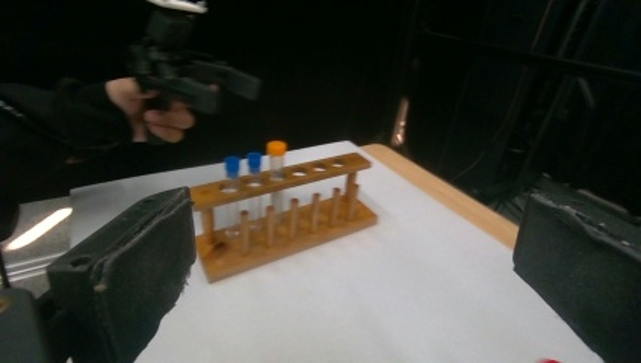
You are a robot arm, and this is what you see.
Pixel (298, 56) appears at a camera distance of 117.8 cm.
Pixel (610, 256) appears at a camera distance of 6.1 cm.
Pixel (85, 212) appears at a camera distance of 43.8 cm.
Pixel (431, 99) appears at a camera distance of 151.9 cm.
